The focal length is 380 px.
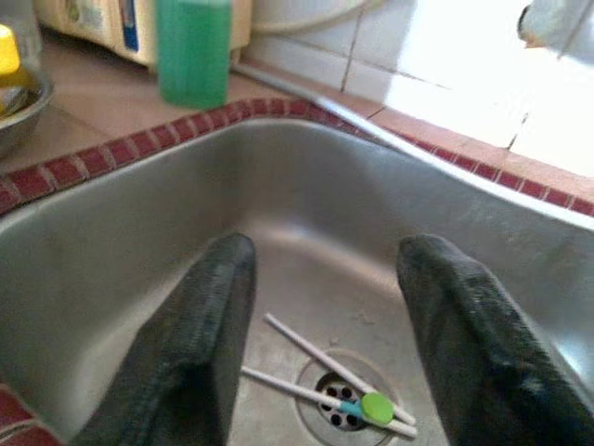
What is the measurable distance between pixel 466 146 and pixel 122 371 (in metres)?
0.36

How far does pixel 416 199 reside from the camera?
34.0 centimetres

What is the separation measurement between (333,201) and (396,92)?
13.6cm

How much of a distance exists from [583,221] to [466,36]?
0.633 ft

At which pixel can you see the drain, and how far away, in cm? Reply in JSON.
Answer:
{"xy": [339, 409], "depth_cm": 28.9}

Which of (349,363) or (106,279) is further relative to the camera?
(349,363)

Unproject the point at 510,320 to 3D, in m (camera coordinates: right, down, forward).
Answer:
(0.036, 0.017, 0.061)

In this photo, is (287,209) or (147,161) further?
(287,209)

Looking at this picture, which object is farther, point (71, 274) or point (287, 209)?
point (287, 209)

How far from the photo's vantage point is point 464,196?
317 millimetres

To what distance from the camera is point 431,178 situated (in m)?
0.33

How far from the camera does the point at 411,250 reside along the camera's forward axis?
0.09 metres

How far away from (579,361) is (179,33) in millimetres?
416

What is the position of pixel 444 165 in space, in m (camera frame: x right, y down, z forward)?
(0.126, -0.045, 0.316)

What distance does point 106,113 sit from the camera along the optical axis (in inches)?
10.96

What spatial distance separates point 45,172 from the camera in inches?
8.31

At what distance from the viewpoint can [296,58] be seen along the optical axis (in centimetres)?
43.3

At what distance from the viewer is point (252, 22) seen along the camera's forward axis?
43.2 centimetres
